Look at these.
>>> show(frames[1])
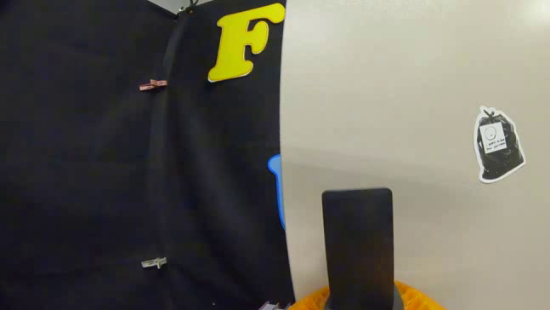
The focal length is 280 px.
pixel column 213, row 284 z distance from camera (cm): 84.1
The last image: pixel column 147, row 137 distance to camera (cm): 93.0
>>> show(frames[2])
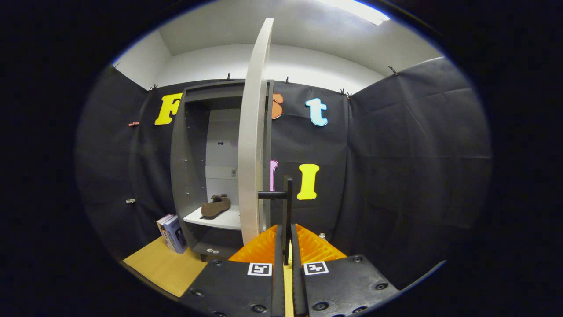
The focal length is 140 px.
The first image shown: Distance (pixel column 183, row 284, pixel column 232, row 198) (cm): 41.4
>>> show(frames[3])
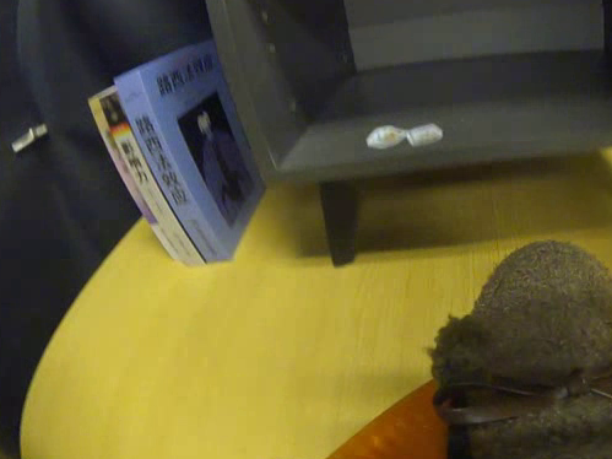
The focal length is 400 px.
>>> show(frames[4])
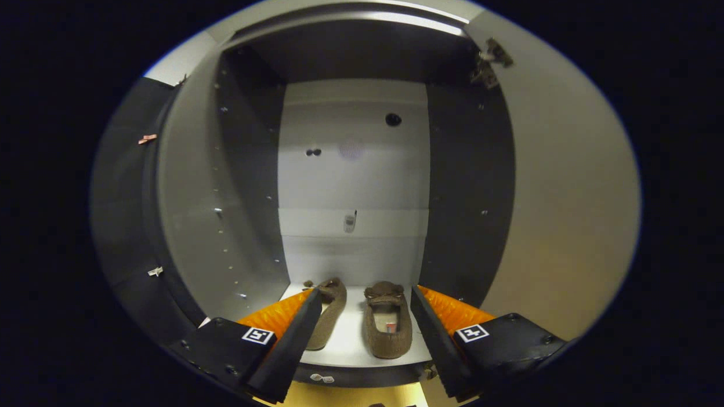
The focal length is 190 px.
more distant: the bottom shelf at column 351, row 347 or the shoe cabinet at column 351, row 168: shoe cabinet
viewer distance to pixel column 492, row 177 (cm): 17.9
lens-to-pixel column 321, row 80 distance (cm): 37.4
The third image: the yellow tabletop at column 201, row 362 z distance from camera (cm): 37.2
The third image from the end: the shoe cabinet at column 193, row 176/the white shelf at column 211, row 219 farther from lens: shoe cabinet
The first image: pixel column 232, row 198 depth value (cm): 83.7
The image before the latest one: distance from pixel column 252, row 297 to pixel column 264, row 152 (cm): 17.6
